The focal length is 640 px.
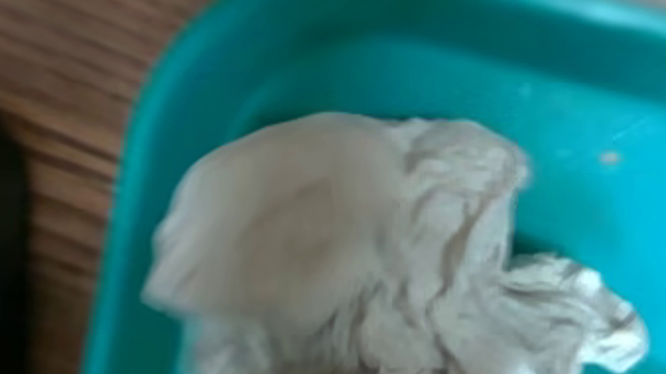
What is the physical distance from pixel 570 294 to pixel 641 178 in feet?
0.100

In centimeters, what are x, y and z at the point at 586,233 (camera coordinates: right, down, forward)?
(5.3, 1.0, 12.9)

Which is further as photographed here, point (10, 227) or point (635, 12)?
point (10, 227)

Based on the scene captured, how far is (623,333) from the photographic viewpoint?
0.118 meters

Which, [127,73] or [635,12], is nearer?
[635,12]

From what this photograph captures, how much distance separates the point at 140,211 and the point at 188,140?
0.017 meters

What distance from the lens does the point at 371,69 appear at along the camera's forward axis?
0.424ft

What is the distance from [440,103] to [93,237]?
8.2 cm

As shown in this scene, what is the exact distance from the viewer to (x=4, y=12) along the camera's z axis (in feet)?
0.464

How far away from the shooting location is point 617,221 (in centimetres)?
12.7

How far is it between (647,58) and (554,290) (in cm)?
4.7

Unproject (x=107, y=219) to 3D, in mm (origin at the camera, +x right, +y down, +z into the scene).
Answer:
(-49, 7, 146)

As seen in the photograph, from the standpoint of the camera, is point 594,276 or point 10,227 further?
point 10,227

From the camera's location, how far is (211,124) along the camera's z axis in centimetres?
13.4

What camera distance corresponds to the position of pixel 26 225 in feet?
0.488

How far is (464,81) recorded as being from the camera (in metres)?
0.127

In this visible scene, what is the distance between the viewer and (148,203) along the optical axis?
0.133 m

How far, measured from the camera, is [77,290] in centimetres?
15.0

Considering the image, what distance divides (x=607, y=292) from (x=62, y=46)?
122mm

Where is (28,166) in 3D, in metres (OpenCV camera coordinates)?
(-0.066, -0.005, 0.147)

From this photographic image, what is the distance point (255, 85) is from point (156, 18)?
1.00 inches
